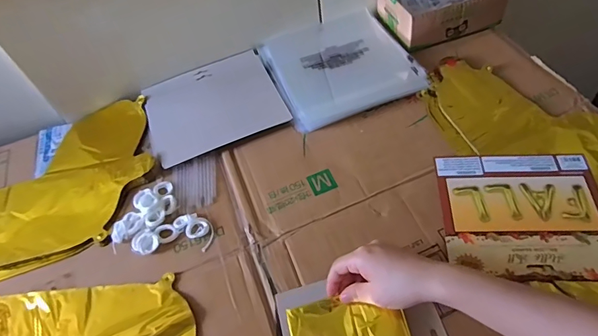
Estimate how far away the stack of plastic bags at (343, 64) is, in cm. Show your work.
Endpoints: (280, 96), (406, 50)
Actual size ≈ 21.9 cm
Size in pixels = sqrt((406 - 280)^2 + (96 - 50)^2) = 134 px
Focal length ≈ 420 px
Distance = focal length * actual size / size in pixels = 420 * 21.9 / 134 = 68.6 cm
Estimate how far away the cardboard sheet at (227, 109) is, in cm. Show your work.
Endpoints: (147, 145), (280, 95)
Actual size ≈ 22.1 cm
Size in pixels = sqrt((280 - 147)^2 + (145 - 95)^2) = 142 px
Distance = focal length * actual size / size in pixels = 420 * 22.1 / 142 = 65.4 cm
